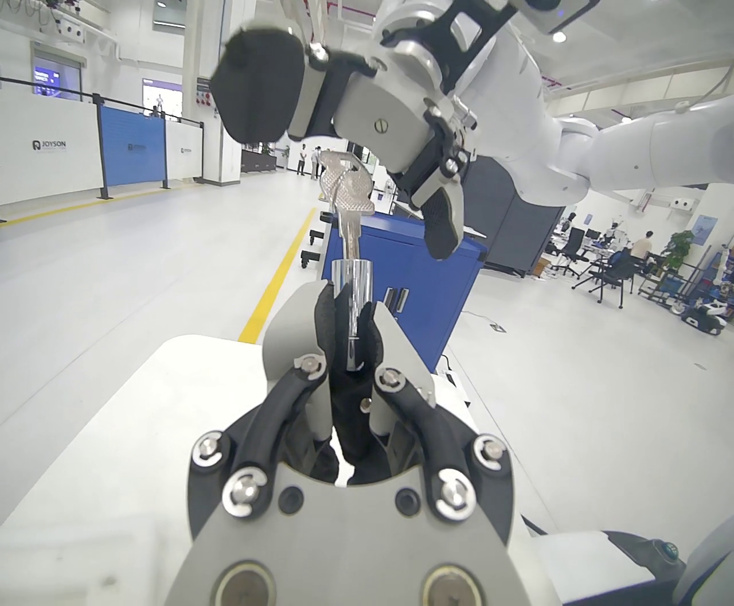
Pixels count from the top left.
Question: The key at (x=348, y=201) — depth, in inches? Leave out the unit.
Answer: 5.1

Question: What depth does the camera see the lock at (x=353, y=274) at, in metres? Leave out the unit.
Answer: 0.128

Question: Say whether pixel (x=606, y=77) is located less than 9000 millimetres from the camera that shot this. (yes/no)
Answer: Yes.

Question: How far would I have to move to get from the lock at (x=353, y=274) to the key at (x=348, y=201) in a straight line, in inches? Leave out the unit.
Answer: 1.4

